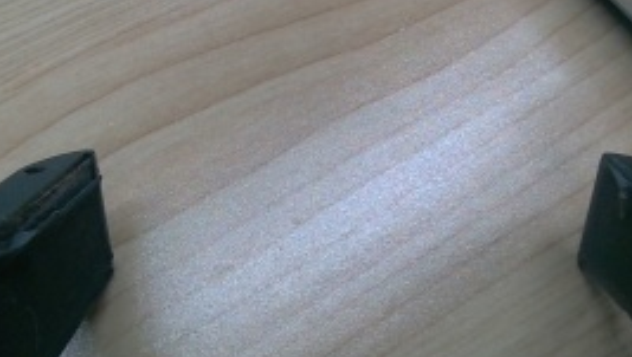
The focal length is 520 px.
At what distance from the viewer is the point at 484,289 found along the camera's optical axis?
3.92 inches

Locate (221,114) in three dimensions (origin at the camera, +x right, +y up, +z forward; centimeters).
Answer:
(-2.1, 1.4, 11.3)

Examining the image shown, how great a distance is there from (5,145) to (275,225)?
6.1 cm

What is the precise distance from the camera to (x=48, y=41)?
0.119 m

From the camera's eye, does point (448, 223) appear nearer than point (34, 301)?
No

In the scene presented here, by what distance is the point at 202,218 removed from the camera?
0.104 meters

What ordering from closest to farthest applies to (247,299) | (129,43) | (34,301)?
(34,301) < (247,299) < (129,43)

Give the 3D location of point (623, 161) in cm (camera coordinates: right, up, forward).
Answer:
(4.7, 0.3, 7.9)

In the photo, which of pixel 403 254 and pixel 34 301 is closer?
pixel 34 301

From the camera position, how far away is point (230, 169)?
108 mm

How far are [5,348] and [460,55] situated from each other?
0.105m

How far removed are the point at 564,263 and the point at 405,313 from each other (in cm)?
3.4

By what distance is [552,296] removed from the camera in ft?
0.326

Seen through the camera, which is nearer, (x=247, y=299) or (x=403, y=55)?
(x=247, y=299)

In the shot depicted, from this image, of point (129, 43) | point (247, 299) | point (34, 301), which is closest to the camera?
point (34, 301)

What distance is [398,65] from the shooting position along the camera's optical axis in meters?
0.119

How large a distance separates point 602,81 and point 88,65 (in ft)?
0.389

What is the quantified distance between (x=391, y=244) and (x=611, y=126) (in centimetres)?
5.8

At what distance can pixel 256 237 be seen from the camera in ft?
0.336

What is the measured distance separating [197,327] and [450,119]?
0.225ft

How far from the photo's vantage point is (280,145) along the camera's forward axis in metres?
0.110

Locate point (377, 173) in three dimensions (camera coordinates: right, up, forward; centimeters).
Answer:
(1.3, 0.1, 10.8)

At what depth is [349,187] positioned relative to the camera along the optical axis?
0.351 feet
